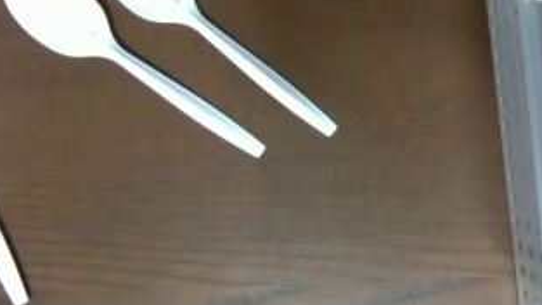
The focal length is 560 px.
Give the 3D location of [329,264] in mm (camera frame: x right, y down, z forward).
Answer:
(34, 64, 321)

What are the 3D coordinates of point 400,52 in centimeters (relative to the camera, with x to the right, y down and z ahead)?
(7.6, -5.8, 32.1)

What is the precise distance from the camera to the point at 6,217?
1.119 ft

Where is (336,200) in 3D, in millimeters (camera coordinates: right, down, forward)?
(38, 27, 322)

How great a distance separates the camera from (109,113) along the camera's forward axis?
0.337 m

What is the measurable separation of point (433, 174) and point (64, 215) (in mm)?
211

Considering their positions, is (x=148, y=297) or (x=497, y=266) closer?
(x=497, y=266)

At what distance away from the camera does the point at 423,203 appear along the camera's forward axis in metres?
0.316

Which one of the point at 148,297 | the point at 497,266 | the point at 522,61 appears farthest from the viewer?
the point at 148,297

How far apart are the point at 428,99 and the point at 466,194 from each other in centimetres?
6.0

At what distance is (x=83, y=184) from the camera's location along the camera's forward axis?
33.7 centimetres

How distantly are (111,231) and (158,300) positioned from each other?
47mm

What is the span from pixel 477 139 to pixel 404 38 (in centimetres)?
7.2

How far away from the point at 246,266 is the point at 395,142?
110mm

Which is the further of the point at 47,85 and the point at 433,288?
the point at 47,85

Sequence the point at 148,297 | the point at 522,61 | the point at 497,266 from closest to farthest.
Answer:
the point at 522,61
the point at 497,266
the point at 148,297

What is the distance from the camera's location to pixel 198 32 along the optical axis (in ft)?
1.094

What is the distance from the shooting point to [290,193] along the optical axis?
0.325 metres

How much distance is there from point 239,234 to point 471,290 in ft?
0.451

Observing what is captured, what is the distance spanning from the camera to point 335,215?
1.054ft

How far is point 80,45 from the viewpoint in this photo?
1.108 ft

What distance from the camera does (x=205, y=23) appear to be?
0.331 metres

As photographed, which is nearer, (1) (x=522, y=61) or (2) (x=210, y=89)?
(1) (x=522, y=61)
